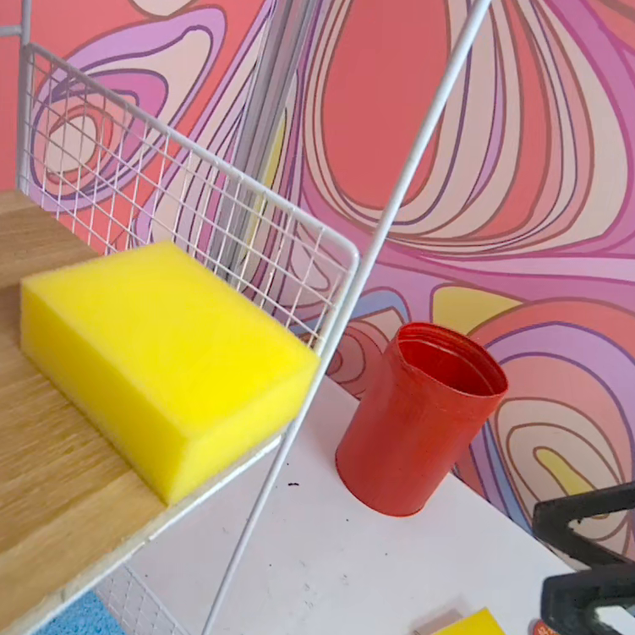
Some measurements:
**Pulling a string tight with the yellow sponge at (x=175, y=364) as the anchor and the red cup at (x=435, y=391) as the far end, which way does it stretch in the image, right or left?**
right

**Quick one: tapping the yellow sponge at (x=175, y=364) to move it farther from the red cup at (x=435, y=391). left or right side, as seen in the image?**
right

